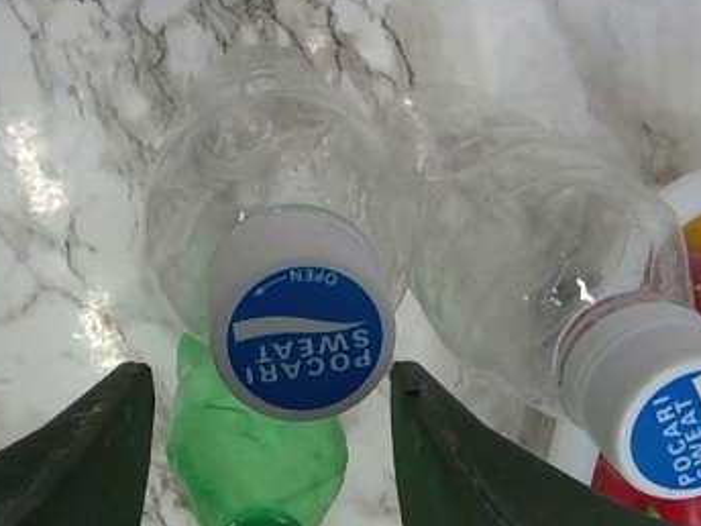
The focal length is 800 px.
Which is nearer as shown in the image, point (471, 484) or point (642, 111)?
point (471, 484)

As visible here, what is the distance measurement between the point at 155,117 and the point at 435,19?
0.384ft

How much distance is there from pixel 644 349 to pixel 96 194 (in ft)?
0.797

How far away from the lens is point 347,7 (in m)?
0.311

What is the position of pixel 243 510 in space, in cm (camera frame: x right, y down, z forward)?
(-3.1, 7.2, 23.1)

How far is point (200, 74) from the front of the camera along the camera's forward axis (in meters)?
0.313

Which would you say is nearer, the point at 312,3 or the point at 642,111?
the point at 312,3

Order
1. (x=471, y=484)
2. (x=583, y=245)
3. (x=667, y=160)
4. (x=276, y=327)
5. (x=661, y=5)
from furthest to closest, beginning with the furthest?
1. (x=667, y=160)
2. (x=661, y=5)
3. (x=583, y=245)
4. (x=276, y=327)
5. (x=471, y=484)

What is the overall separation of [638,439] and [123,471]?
3.46 inches

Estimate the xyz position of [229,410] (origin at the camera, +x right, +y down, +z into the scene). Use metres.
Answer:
(-0.040, 0.048, 0.260)

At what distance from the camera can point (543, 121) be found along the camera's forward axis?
0.341 m

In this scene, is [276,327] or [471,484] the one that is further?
[276,327]

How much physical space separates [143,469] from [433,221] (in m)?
0.119

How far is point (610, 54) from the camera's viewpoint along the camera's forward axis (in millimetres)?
334

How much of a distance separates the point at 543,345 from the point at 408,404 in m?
0.066

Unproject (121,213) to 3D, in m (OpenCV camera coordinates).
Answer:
(-0.096, -0.021, 0.330)

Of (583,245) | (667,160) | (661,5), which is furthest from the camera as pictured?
(667,160)

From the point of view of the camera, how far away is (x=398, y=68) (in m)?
0.323

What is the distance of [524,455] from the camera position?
99 mm

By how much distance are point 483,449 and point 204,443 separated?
174 mm

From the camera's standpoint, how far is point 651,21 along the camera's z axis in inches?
13.03

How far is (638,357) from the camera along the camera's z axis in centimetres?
14.5

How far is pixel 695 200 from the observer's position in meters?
0.246
